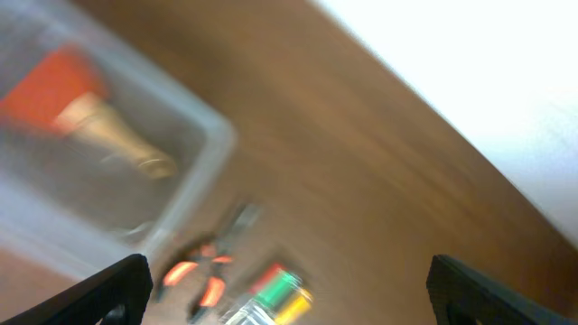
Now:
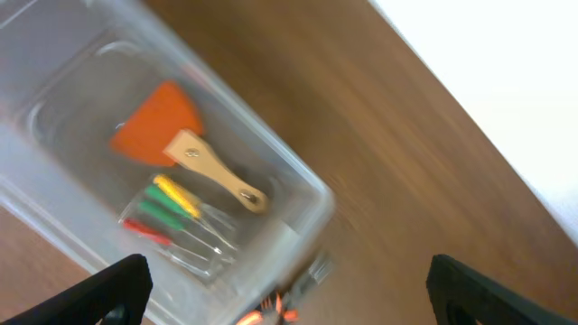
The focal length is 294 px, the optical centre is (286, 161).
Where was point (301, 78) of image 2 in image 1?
[198, 32]
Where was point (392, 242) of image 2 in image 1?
[314, 178]
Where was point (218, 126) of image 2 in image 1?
[118, 91]
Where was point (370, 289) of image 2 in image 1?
[300, 224]
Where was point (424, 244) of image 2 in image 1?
[346, 175]
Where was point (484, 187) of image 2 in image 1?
[395, 115]
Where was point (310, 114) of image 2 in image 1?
[213, 67]
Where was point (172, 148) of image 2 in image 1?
[70, 117]
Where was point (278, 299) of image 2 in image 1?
[210, 247]
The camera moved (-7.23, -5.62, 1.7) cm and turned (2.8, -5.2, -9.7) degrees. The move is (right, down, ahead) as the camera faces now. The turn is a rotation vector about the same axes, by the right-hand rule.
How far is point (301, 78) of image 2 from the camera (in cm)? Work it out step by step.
Match in image 1: (198, 32)
Lens distortion: small
Corrected for the turn = (198, 32) rotated by (-2.8, 5.2, 9.7) degrees = (248, 41)
Disparity in x = 248 − 301 = -53 px
Pixels from centre = 248 − 286 = -38 px
Depth = (focal length × move right − pixels from centre × move ahead) / disparity = (294 × (-7.23) − (-38) × 1.7) / (-53) = (-2125.62 − (-64.6)) / (-53) = -2061.02 / (-53) = 38.9 cm
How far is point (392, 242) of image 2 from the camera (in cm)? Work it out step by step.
Match in image 1: (314, 178)
Lens distortion: small
Corrected for the turn = (314, 178) rotated by (-2.8, 5.2, 9.7) degrees = (337, 200)
Disparity in x = 337 − 392 = -55 px
Pixels from centre = 337 − 286 = 51 px
Depth = (focal length × move right − pixels from centre × move ahead) / disparity = (294 × (-7.23) − 51 × 1.7) / (-55) = (-2125.62 − 86.7) / (-55) = -2212.32 / (-55) = 40.2 cm
